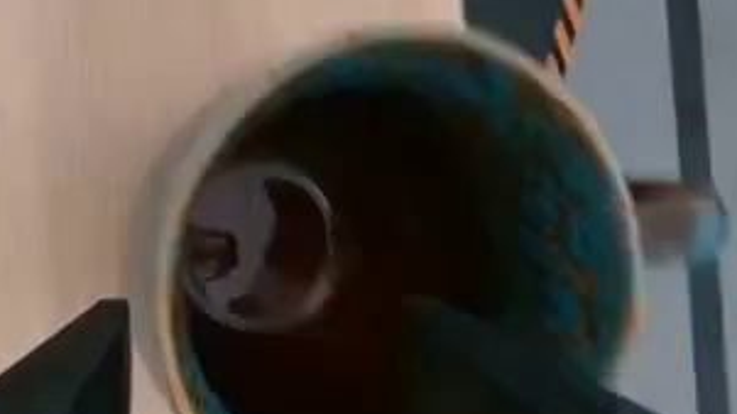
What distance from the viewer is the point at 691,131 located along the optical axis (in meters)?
1.577

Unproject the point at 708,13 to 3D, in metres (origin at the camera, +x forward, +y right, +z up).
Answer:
(1.619, 0.615, 0.360)

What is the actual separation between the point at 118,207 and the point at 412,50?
12.7 cm

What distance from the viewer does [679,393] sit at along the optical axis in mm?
1554

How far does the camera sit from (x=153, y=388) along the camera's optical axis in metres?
0.247

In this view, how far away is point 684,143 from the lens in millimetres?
1571

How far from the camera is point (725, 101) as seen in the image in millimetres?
1639

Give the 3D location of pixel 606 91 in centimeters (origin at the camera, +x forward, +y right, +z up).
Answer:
(146.9, 39.5, 19.9)

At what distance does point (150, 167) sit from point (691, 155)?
1.480 meters

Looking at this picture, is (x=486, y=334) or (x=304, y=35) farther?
(x=304, y=35)

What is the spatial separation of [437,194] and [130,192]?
10.3 centimetres

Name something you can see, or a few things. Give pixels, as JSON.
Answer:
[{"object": "dark brown mug", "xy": [405, 275]}]

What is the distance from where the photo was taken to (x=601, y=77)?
57.61 inches

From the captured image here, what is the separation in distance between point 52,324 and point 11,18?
0.315ft

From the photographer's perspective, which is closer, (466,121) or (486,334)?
(486,334)

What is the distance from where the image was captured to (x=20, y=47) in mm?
226

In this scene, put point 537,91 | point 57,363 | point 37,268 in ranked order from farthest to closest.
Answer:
1. point 37,268
2. point 537,91
3. point 57,363

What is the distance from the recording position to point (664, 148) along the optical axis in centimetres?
153.1
